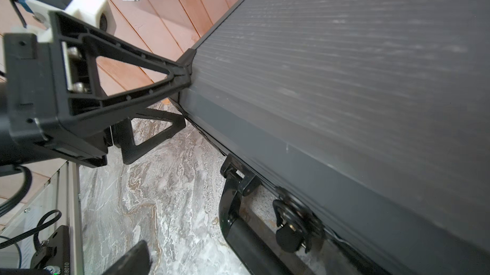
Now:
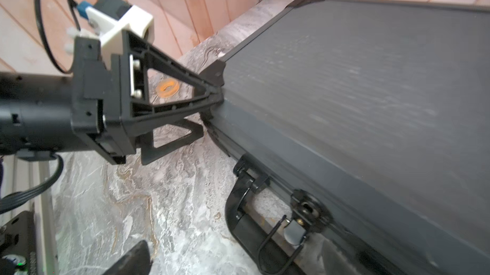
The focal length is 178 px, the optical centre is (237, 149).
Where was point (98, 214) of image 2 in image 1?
[114, 225]
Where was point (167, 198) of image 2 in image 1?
[169, 205]
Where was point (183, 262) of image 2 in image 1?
[183, 272]
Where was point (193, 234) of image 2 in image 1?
[192, 242]
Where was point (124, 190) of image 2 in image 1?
[134, 200]
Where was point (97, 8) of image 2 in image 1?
moved
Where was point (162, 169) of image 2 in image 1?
[165, 176]
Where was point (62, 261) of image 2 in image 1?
[87, 271]
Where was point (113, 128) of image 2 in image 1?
moved
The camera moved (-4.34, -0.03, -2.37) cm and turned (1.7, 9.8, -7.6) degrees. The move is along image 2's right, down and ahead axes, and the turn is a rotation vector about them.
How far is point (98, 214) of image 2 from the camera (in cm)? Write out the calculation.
In image 1: (114, 225)
Lens distortion: small, but non-square pixels can throw off triangulation
Depth by eye ≈ 24.9 cm
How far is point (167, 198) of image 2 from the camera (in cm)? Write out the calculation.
In image 1: (169, 205)
Lens distortion: small
Corrected for the turn = (169, 205) rotated by (-1.7, -9.8, 7.6) degrees = (122, 204)
Shift in x = 122 - 167 = -45 px
Pixels from centre = 122 - 237 = -115 px
Depth = (focal length * move right - pixels from centre * move ahead) / shift = (178 * (-4.34) - (-115) * (-2.37)) / (-45) = (-772.52 - 272.55) / (-45) = -1045.07 / (-45) = 23.2 cm
